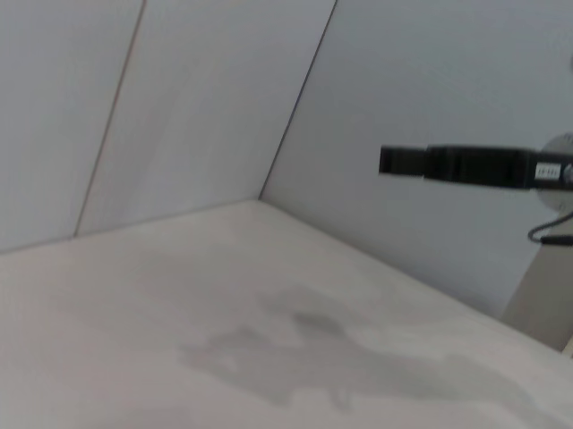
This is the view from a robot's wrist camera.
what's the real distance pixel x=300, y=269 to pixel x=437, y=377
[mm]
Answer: About 191 mm.
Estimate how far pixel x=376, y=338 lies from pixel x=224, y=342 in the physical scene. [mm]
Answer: About 179 mm.
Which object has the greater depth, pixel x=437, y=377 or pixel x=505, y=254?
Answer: Pixel x=505, y=254.
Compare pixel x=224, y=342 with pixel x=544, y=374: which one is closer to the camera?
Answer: Pixel x=224, y=342.
